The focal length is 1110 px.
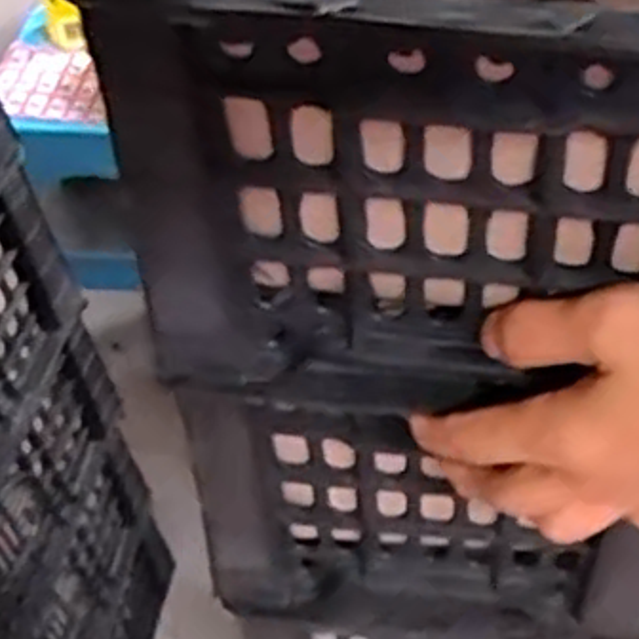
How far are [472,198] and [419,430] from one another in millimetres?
97

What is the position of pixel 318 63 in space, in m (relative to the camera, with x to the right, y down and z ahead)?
(0.000, -0.069, 0.298)

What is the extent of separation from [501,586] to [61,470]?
1.644 ft

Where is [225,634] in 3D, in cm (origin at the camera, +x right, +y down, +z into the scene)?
(-9.2, 31.9, 117.7)

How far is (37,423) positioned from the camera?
33.45 inches

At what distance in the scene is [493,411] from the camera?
356 mm

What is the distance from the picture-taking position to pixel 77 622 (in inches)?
39.37

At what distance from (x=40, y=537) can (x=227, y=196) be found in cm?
61.5

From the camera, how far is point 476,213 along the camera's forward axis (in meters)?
0.330

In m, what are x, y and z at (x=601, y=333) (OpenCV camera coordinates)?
(0.083, 0.004, 0.319)

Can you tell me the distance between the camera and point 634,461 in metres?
0.320

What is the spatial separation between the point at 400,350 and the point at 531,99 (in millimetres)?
119

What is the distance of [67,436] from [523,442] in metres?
0.619

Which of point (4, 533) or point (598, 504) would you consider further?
point (4, 533)

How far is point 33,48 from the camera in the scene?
132.7 cm

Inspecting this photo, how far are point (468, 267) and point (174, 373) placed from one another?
0.383 feet

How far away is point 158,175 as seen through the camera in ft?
1.090

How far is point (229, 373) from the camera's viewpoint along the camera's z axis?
405 millimetres

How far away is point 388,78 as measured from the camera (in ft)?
0.970
